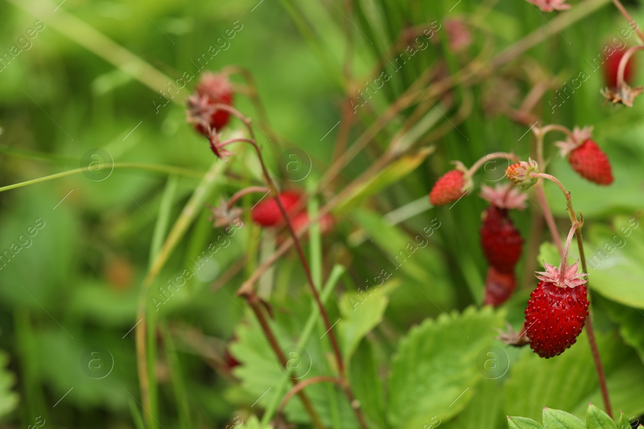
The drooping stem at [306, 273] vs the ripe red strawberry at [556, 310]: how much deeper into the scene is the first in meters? 0.029
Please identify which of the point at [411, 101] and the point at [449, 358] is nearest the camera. point at [449, 358]
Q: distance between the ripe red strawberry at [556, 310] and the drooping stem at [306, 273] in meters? 0.050
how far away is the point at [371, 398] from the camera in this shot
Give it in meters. 0.175
